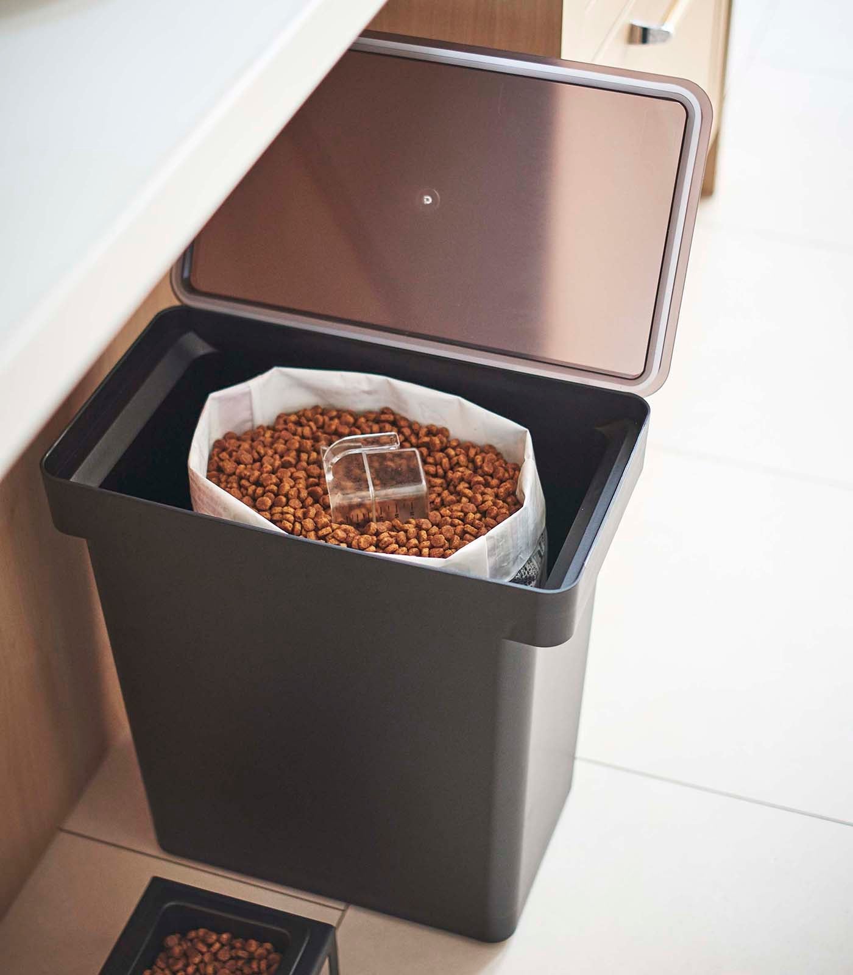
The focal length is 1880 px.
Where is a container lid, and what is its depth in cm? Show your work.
Position in the image: (472, 211)
Edges: (214, 214), (694, 211)
Span in pixels = sqrt((694 - 214)^2 + (214 - 211)^2) = 480 px
Real span ≈ 37.0 cm
Distance = focal length * real span / span in pixels = 1880 * 37.0 / 480 = 144.9 cm
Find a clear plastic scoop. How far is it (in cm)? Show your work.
Position in the image: (375, 480)
Edges: (323, 465), (428, 495)
Span in pixels = sqrt((428 - 323)^2 + (495 - 465)^2) = 109 px
Real span ≈ 8.1 cm
Distance = focal length * real span / span in pixels = 1880 * 8.1 / 109 = 139.7 cm
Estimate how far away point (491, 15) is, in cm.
152.4
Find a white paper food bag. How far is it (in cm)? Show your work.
Position in the image: (367, 397)
Edges: (206, 403), (542, 505)
Span in pixels = sqrt((542 - 206)^2 + (505 - 403)^2) = 351 px
Real span ≈ 27.0 cm
Distance = focal length * real span / span in pixels = 1880 * 27.0 / 351 = 144.6 cm
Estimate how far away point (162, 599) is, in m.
1.384
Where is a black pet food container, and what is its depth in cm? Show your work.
Position in the image: (364, 643)
Edges: (282, 882), (507, 56)
Span in pixels = sqrt((507 - 282)^2 + (882 - 56)^2) = 856 px
Real span ≈ 65.6 cm
Distance = focal length * real span / span in pixels = 1880 * 65.6 / 856 = 144.1 cm
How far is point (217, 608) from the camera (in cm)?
137.2
